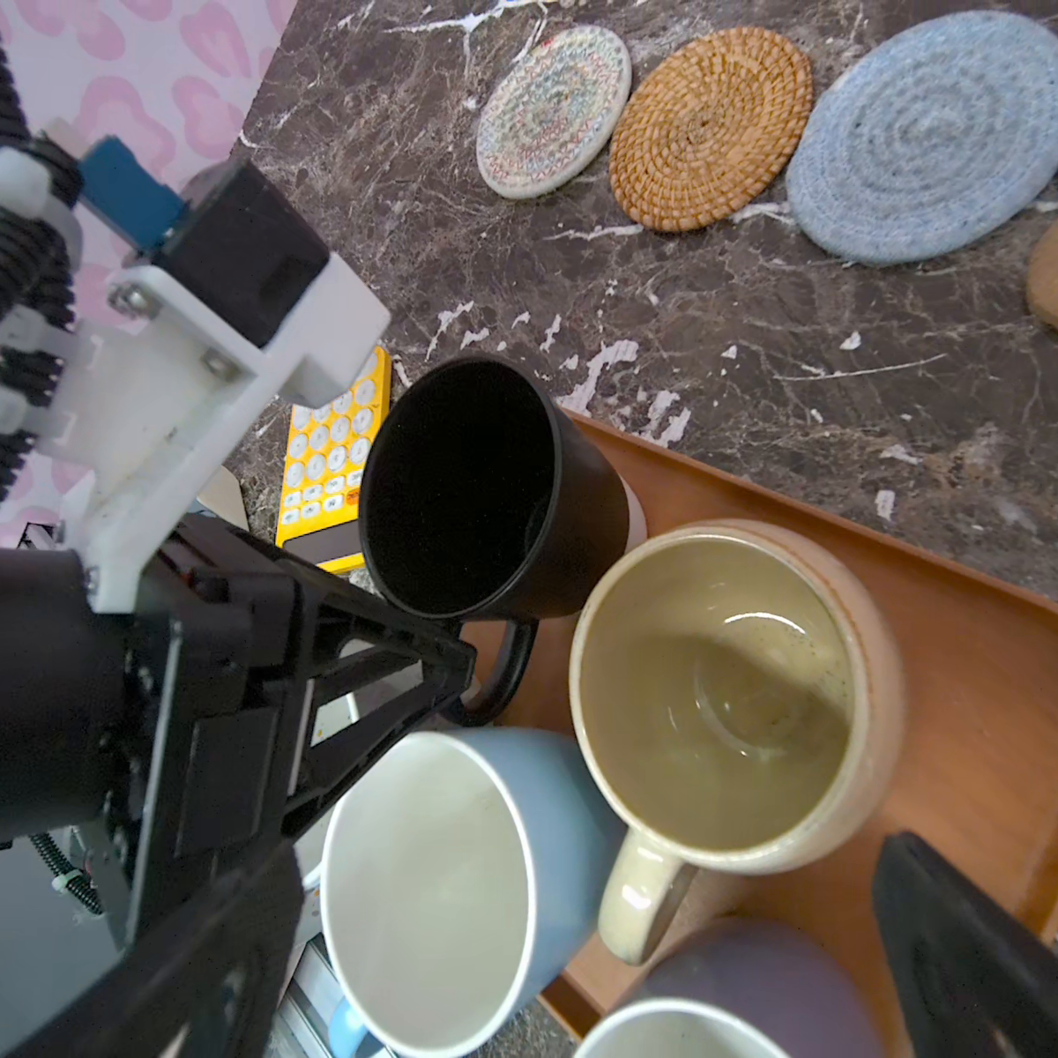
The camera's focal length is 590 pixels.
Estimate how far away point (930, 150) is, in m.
0.250
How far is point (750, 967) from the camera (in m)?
0.173
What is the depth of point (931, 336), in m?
0.241
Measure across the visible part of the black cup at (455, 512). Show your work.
Actual size ≈ 9.4 cm
Opposite edges: (377, 434), (558, 615)
Size in the image = √((558 − 377)² + (615 − 434)²) = 256 px
